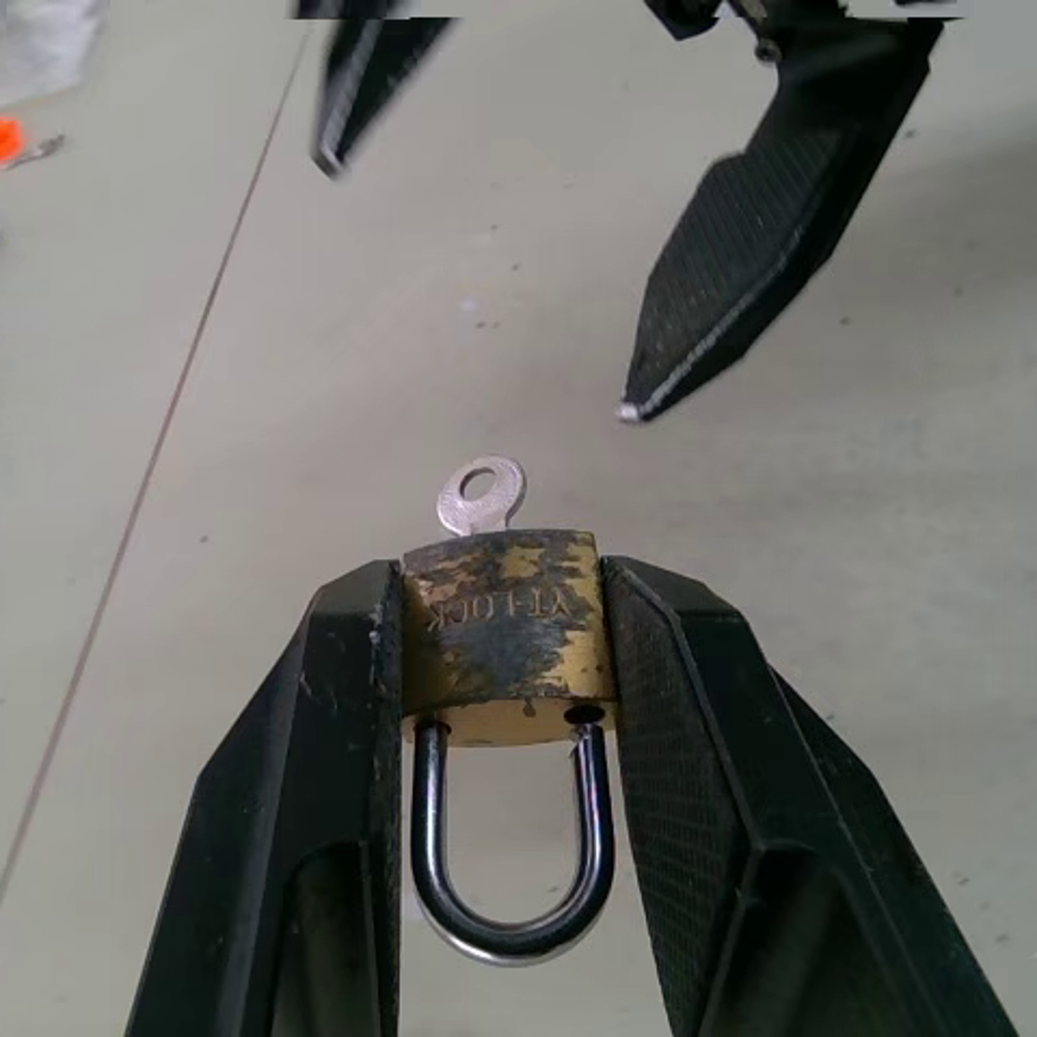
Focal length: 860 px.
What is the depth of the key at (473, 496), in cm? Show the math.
True span: about 1.1 cm
Edges: (437, 502), (525, 488)
Apparent span = sqrt((525 - 437)^2 + (502 - 488)^2) = 89 px
Distance from the camera = focal length * true span / apparent span = 860 * 1.1 / 89 = 10.6 cm
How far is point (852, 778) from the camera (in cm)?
6.4
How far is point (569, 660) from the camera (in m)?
0.088
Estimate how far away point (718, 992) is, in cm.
6.6
